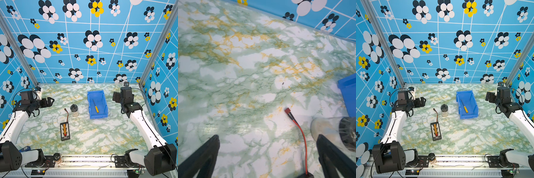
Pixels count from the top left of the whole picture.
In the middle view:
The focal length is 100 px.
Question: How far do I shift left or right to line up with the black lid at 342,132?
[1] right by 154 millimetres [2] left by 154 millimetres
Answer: 1

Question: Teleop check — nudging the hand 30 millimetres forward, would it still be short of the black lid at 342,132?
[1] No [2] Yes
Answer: 2

